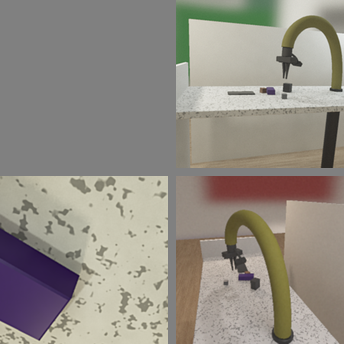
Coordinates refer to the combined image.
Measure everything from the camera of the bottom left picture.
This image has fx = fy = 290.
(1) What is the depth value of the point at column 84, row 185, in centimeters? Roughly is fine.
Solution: 18 cm
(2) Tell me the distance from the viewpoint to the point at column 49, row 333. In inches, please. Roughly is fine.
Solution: 10 in
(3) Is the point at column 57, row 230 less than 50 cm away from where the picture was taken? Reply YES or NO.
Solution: YES
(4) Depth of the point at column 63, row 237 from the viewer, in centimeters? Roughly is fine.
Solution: 20 cm
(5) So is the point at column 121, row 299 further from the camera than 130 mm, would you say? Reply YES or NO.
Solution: YES
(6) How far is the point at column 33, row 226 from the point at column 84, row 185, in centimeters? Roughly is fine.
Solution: 5 cm
